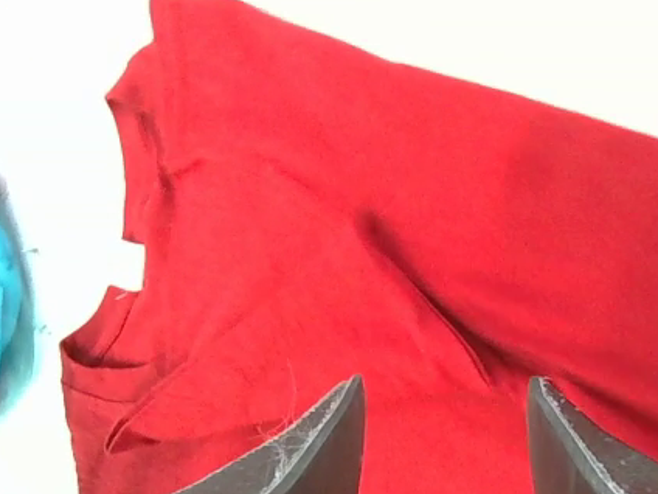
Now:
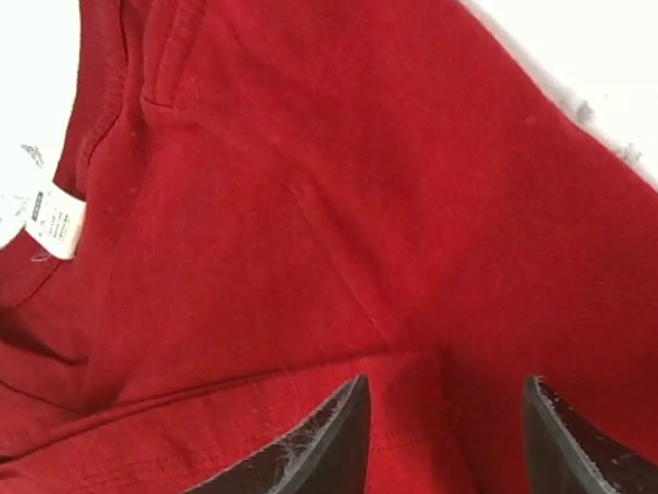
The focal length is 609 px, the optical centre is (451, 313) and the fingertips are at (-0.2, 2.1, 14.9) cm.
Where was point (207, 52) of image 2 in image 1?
[197, 116]
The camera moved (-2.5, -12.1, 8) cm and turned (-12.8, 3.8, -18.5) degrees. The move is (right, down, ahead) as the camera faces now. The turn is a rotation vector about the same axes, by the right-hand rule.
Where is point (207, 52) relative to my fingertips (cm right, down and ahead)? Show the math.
Match in image 1: (197, 116)
Lens distortion: small
Corrected for the turn = (197, 116) rotated by (12.8, -3.8, 18.5) degrees = (226, -148)
Disparity in y = -148 - 52 = -200 px
Pixels from centre = -148 - 313 = -461 px
Depth = (focal length · move down - pixels from centre · move ahead) / disparity = (609 · (-12.1) - (-461) · 8) / (-200) = (-7368.9 - (-3688)) / (-200) = -3680.9 / (-200) = 18.4 cm
Right of the camera ≈ -7.5 cm
Down from the camera ≈ -8.0 cm
Offset = (right, down, depth) - fingertips = (-7.5, -8.0, 18.4) - (-0.2, 2.1, 14.9) = (-7.3, -10.1, 3.5) cm
Between the fingers? no
